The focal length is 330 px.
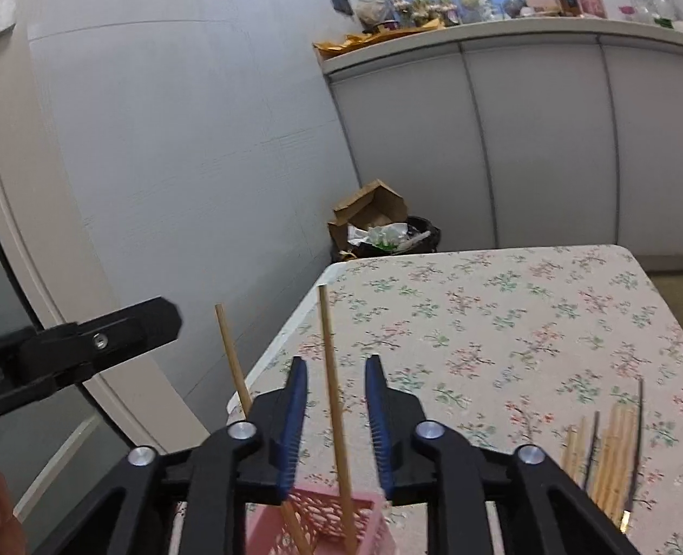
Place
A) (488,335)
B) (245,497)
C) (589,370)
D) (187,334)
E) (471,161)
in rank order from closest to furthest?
(245,497)
(589,370)
(488,335)
(187,334)
(471,161)

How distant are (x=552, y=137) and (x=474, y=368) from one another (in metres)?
0.729

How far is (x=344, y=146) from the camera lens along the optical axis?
95.9 centimetres

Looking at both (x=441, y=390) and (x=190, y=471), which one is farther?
(x=441, y=390)

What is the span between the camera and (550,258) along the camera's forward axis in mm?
469

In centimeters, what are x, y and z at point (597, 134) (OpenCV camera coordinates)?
(68.6, -38.9, 63.6)

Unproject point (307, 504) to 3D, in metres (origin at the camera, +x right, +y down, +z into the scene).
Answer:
(-0.023, 0.152, 0.185)

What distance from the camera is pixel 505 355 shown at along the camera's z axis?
34.8 cm

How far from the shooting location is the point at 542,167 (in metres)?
0.762

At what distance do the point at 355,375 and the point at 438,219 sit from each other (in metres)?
0.712

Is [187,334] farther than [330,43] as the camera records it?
No

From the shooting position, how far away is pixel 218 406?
20.66 inches

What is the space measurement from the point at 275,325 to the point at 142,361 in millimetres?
394

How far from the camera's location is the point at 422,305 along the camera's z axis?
47.5 centimetres

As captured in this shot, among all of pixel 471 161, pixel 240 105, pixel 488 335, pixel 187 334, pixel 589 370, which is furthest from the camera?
pixel 471 161

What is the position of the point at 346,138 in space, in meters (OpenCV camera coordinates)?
(0.017, -0.426, 0.963)

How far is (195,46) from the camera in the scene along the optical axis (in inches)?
18.46

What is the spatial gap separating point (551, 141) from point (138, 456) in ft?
3.233

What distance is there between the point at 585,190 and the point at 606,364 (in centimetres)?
68.9

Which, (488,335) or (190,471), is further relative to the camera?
(488,335)

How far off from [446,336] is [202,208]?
43.0 centimetres

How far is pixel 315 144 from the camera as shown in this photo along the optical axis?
82.2 centimetres

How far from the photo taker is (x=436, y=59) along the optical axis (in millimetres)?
728
